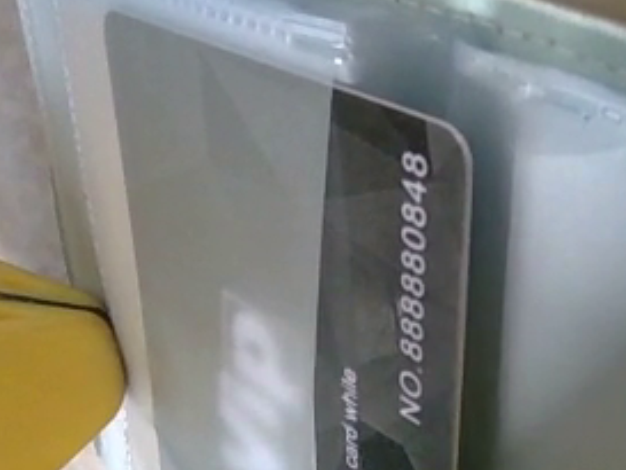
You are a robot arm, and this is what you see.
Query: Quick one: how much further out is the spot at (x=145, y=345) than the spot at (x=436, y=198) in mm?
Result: 59 mm.
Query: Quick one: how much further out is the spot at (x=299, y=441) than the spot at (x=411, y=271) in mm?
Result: 23 mm.
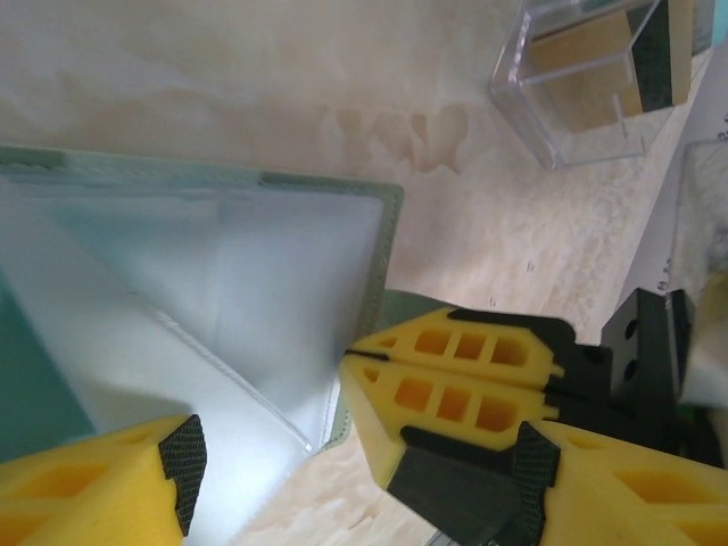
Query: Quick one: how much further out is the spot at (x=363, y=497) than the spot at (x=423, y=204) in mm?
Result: 48 mm.
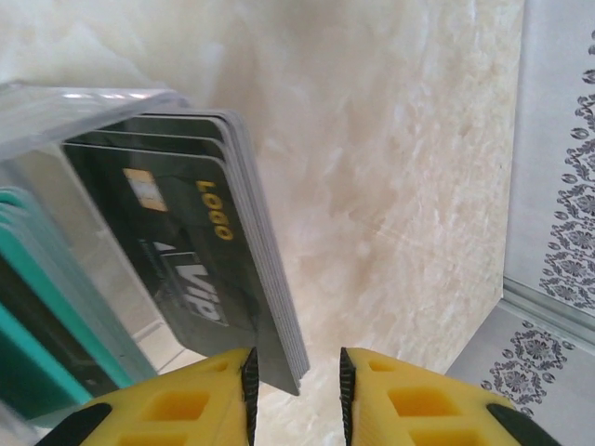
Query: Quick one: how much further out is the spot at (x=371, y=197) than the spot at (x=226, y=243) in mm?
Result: 155 mm.
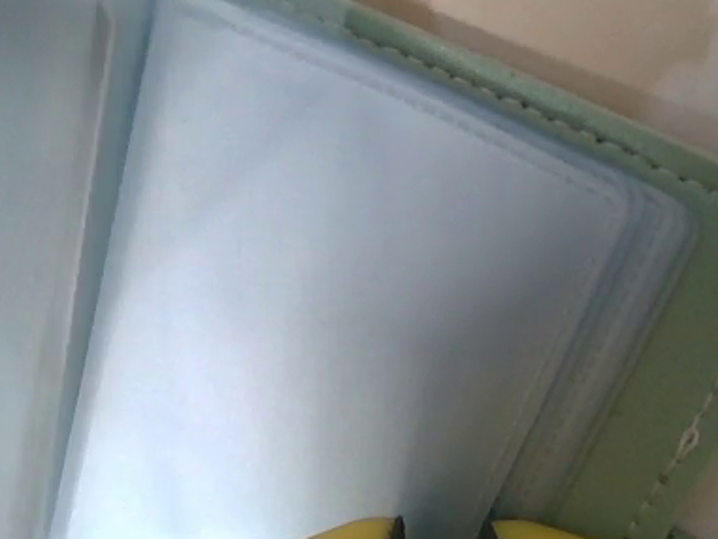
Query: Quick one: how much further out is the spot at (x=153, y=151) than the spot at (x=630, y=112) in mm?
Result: 23 mm.
